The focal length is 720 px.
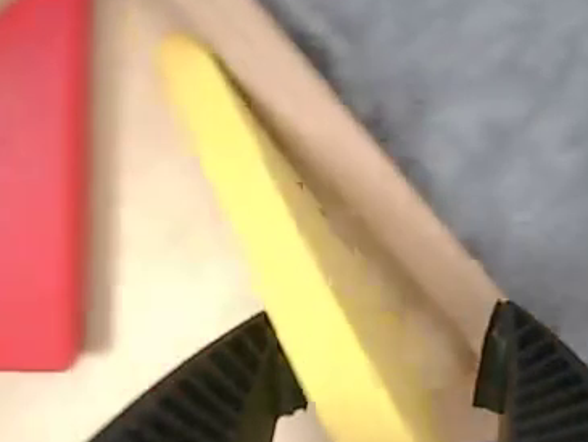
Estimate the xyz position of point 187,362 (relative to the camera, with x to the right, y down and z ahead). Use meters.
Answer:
(-0.015, 0.020, 0.107)

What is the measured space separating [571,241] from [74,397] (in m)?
0.097

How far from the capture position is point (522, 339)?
0.367 ft

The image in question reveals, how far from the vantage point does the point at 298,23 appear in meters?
0.125

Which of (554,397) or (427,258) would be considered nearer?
(554,397)

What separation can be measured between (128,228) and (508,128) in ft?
0.231

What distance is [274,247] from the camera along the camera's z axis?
10.2 cm

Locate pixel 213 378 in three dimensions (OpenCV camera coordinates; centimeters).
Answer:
(-1.1, 2.2, 10.4)

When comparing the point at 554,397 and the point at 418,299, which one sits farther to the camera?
the point at 418,299

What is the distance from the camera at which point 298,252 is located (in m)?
0.101

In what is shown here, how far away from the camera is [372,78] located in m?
0.127

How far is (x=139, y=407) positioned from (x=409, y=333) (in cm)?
5.6

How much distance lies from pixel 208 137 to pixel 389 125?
0.035m

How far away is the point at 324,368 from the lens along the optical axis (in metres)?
0.094

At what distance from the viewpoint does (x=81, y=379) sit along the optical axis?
0.137 meters

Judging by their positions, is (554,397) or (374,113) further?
(374,113)

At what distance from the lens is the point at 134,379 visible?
13.7 centimetres

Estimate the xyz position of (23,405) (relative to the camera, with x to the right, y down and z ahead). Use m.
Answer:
(-0.048, 0.033, 0.138)

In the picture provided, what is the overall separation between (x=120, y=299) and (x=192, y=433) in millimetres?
45

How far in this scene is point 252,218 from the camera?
0.105 metres

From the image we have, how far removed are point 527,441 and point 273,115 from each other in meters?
0.064
